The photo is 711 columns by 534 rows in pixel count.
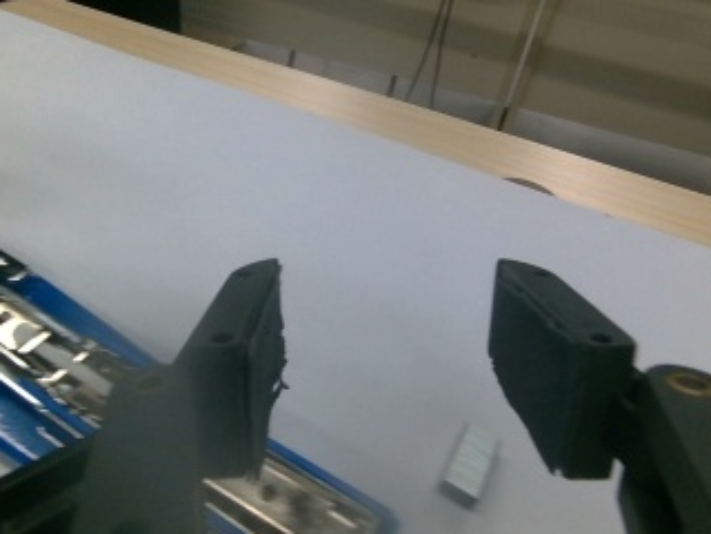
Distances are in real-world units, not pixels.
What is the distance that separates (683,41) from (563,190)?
113.0 centimetres

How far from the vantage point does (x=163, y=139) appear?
0.295m

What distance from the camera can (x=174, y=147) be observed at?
0.949ft

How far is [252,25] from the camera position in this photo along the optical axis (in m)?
1.443

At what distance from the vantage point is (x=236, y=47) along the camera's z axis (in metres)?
1.458

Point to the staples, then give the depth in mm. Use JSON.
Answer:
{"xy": [469, 463], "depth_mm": 166}

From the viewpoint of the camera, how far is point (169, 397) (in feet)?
0.215

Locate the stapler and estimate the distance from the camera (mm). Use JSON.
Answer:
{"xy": [18, 357], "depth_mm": 147}

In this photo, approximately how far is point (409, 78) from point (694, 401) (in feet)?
4.729

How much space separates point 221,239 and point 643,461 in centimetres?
20.5

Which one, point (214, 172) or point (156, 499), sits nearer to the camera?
point (156, 499)

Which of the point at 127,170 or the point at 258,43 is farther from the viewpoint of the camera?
the point at 258,43

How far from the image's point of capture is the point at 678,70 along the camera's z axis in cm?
118.9

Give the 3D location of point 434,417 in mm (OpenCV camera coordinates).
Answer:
(29, 56, 181)

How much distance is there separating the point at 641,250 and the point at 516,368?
0.222m

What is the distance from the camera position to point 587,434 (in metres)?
0.074

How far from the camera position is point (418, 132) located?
37.8 centimetres

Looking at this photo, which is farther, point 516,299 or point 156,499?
point 516,299

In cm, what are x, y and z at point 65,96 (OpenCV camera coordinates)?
(-19.5, -11.5, 31.8)
